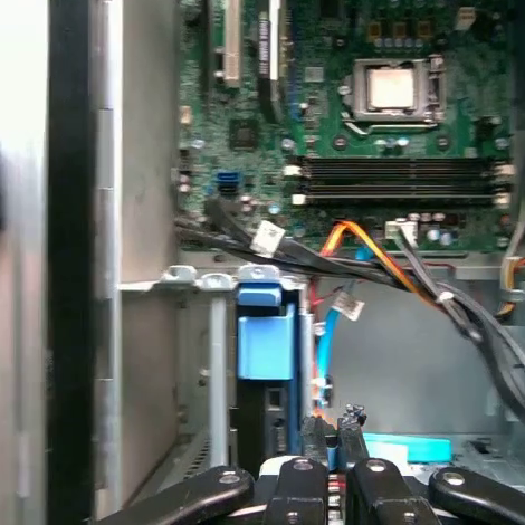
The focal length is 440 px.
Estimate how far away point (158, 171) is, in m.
0.29
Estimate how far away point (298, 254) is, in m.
0.26
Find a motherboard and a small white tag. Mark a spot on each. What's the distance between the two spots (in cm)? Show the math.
Motherboard: pixel (334, 105), depth ≈ 32.7 cm
Small white tag: pixel (265, 242), depth ≈ 25.8 cm
Gap across the image ≈ 11.4 cm
Depth gap = 32.7 - 25.8 = 6.9 cm
Distance = sqrt(gap across the image^2 + depth gap^2) = sqrt(11.4^2 + 6.9^2) = 13.3 cm
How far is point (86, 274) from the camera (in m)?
0.17
